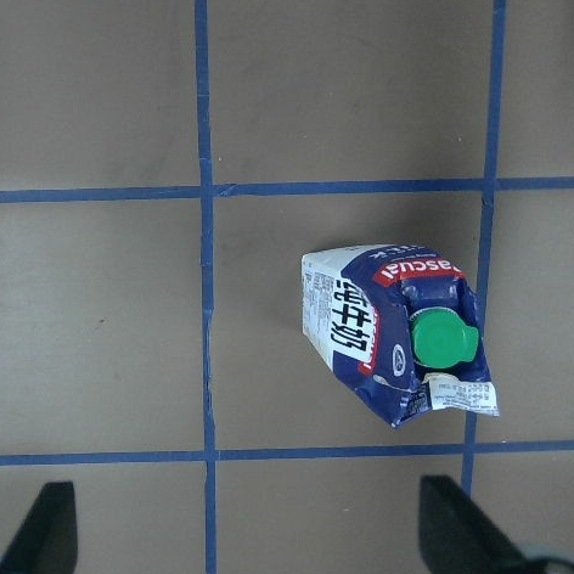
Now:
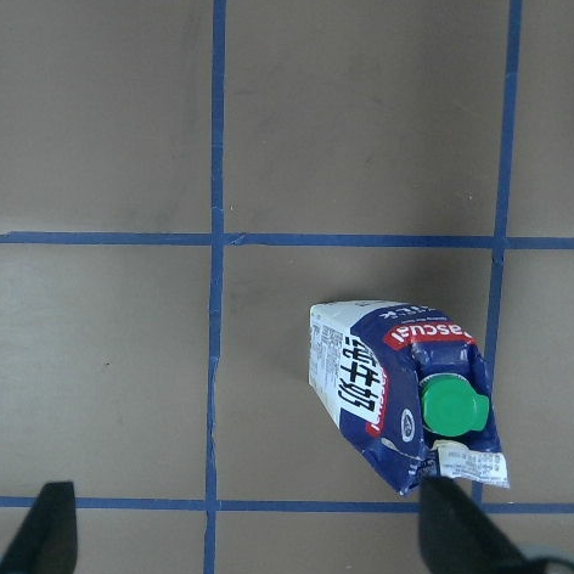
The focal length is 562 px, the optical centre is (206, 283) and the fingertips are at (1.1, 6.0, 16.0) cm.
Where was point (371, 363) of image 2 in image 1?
[362, 303]
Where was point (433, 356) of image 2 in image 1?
[423, 292]
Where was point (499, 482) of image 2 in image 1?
[489, 410]
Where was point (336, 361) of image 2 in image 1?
[328, 306]
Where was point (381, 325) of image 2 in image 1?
[371, 265]
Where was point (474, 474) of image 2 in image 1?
[465, 404]
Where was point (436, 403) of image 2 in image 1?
[426, 337]
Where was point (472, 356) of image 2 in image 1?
[461, 290]
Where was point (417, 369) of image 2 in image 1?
[407, 303]
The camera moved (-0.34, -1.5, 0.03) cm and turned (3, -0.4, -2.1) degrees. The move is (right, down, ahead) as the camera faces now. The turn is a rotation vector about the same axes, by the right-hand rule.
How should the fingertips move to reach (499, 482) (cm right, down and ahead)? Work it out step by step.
In image 1: (489, 410)
Lens distortion: small
Corrected for the turn = (489, 410) rotated by (-3, 0.4, 2.1) degrees = (492, 452)
Parallax in y = 452 - 482 = -30 px
Pixels from centre = 452 - 283 = 169 px
Depth = (focal length × move down - pixels from centre × move ahead) / parallax = (562 × (-1.5) - 169 × 0.03) / (-30) = (-843 - 5.07) / (-30) = -848.07 / (-30) = 28.3 cm
Right of the camera = (x - centre x) × depth / focal length = (499 - 206) × 28.3 / 562 = 14.8 cm
Down from the camera = (y - centre y) × depth / focal length = (482 - 283) × 28.3 / 562 = 10.0 cm
From the fingertips = (right, down, depth) - fingertips = (14.8, 10.0, 28.3) - (1.1, 6.0, 16.0) = (13.7, 4.0, 12.3) cm
Is that point where the fingertips would close? no
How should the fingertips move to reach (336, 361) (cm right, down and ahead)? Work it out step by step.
In image 1: (328, 306)
Lens distortion: small
Corrected for the turn = (328, 306) rotated by (-3, 0.4, 2.1) degrees = (331, 340)
Parallax in y = 340 - 361 = -21 px
Pixels from centre = 340 - 283 = 57 px
Depth = (focal length × move down - pixels from centre × move ahead) / parallax = (562 × (-1.5) - 57 × 0.03) / (-21) = (-843 - 1.71) / (-21) = -844.71 / (-21) = 40.2 cm
Right of the camera = (x - centre x) × depth / focal length = (336 - 206) × 40.2 / 562 = 9.3 cm
Down from the camera = (y - centre y) × depth / focal length = (361 - 283) × 40.2 / 562 = 5.6 cm
From the fingertips = (right, down, depth) - fingertips = (9.3, 5.6, 40.2) - (1.1, 6.0, 16.0) = (8.2, -0.4, 24.2) cm
Is that point where the fingertips would close? no
